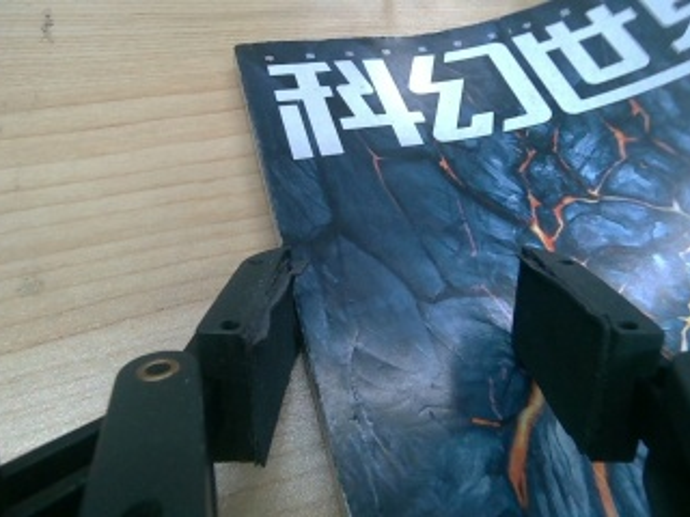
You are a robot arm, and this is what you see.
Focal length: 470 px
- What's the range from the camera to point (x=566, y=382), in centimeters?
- 7.5 centimeters
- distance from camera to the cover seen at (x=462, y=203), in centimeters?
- 12.7 centimeters
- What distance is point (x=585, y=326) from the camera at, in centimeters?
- 6.9 centimeters
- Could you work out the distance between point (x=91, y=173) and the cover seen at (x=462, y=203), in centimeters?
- 10.2 centimeters
